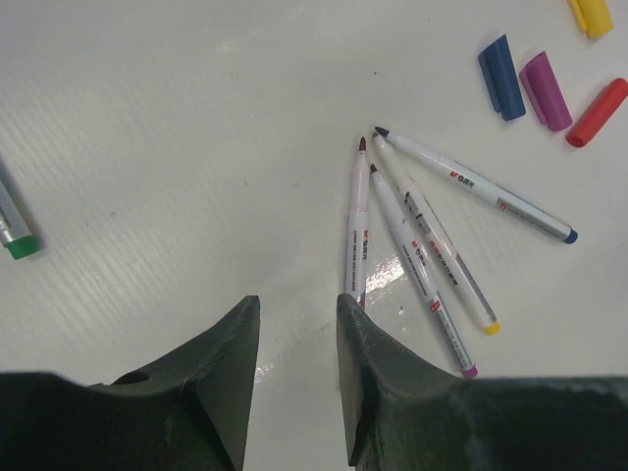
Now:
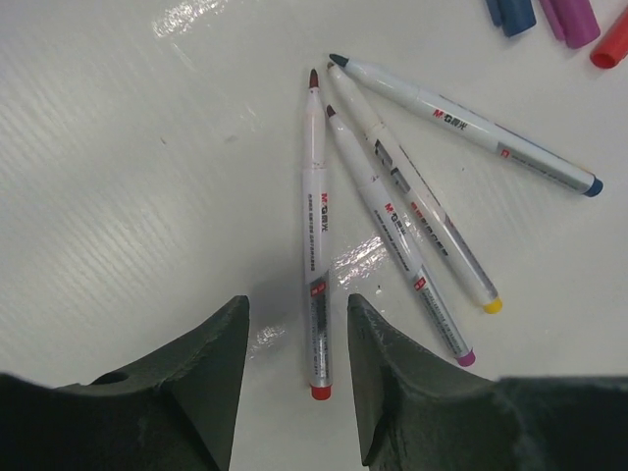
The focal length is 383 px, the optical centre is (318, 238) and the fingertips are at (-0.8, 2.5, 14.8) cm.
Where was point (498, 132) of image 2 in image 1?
[498, 191]
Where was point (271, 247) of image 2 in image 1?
[320, 271]
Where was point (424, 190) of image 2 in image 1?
[441, 232]
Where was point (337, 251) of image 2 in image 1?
[370, 277]
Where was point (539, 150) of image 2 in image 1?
[528, 205]
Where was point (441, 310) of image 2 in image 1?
[451, 329]
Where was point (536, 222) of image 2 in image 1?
[526, 262]
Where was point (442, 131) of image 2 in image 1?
[456, 188]
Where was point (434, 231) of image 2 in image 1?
[447, 264]
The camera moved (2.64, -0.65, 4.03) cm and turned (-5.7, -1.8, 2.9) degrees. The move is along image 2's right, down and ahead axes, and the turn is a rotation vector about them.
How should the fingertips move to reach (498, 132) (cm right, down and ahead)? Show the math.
In image 1: (498, 191)
Lens distortion: small
Corrected for the turn = (498, 191) rotated by (5.7, 1.8, -2.9) degrees = (513, 141)
Parallax in x = 513 - 498 = 15 px
Pixels from centre = 513 - 318 = 195 px
Depth = (focal length · move right - pixels from centre · move ahead) / parallax = (383 · 2.64 - 195 · 4.03) / 15 = (1011.12 - 785.85) / 15 = 225.27 / 15 = 15.0 cm
Right of the camera = (x - centre x) · depth / focal length = (498 - 318) · 15.0 / 383 = 7.0 cm
Down from the camera = (y - centre y) · depth / focal length = (132 - 238) · 15.0 / 383 = -4.2 cm
From the fingertips = (right, down, depth) - fingertips = (7.0, -4.2, 15.0) - (-0.8, 2.5, 14.8) = (7.8, -6.7, 0.2) cm
Is that point where the fingertips would close? no
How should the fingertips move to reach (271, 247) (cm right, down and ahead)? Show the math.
In image 1: (320, 271)
Lens distortion: small
Corrected for the turn = (320, 271) rotated by (5.7, 1.8, -2.9) degrees = (333, 232)
Parallax in x = 333 - 271 = 62 px
Pixels from centre = 333 - 318 = 15 px
Depth = (focal length · move right - pixels from centre · move ahead) / parallax = (383 · 2.64 - 15 · 4.03) / 62 = (1011.12 - 60.45) / 62 = 950.67 / 62 = 15.3 cm
Right of the camera = (x - centre x) · depth / focal length = (271 - 318) · 15.3 / 383 = -1.9 cm
Down from the camera = (y - centre y) · depth / focal length = (247 - 238) · 15.3 / 383 = 0.4 cm
From the fingertips = (right, down, depth) - fingertips = (-1.9, 0.4, 15.3) - (-0.8, 2.5, 14.8) = (-1.1, -2.1, 0.5) cm
Is that point where the fingertips would close? no
